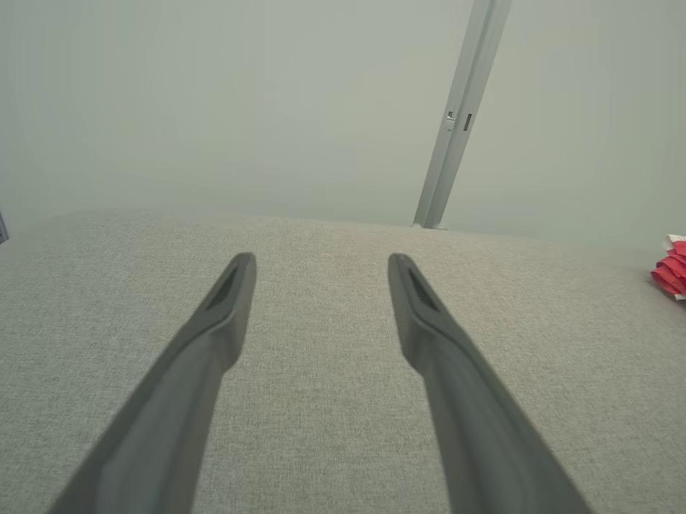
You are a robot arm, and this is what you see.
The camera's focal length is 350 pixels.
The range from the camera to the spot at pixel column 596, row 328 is 0.358 m.
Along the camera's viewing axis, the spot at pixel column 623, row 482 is 0.233 m out.
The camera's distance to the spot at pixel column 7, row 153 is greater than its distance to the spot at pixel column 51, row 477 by 0.472 m.
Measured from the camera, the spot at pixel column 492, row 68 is 0.701 m away.
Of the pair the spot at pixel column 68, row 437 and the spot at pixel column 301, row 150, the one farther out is the spot at pixel column 301, row 150.
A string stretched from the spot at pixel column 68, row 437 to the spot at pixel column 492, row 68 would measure 0.843 m.
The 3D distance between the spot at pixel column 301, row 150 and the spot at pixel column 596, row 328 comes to 0.582 m.
